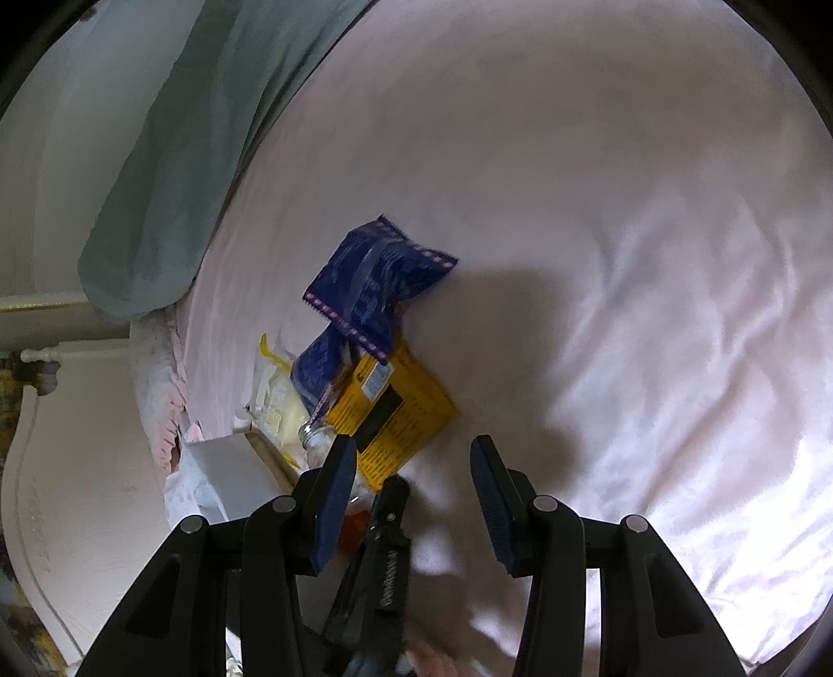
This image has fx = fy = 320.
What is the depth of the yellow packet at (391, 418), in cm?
20.5
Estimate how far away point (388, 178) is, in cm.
20.8
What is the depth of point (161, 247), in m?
0.458
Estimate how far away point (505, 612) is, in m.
0.162
